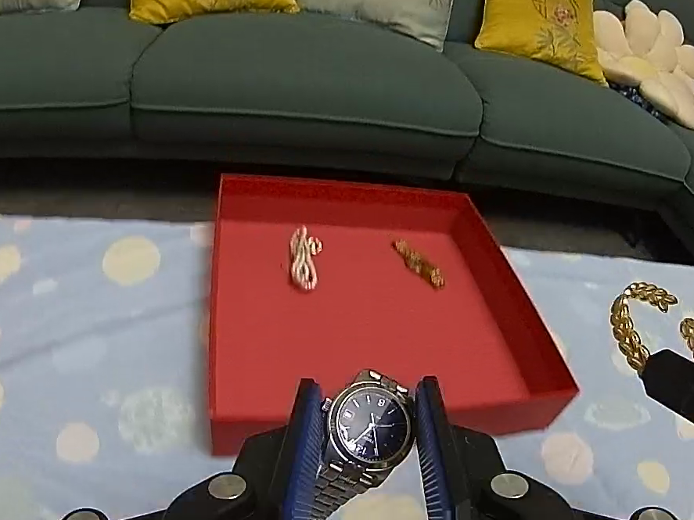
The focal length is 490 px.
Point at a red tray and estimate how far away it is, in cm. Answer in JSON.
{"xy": [476, 334], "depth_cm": 39.6}
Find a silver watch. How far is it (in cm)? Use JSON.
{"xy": [372, 411], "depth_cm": 11.3}
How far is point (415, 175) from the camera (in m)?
1.064
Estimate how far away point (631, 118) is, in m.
1.107
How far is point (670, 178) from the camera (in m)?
1.116
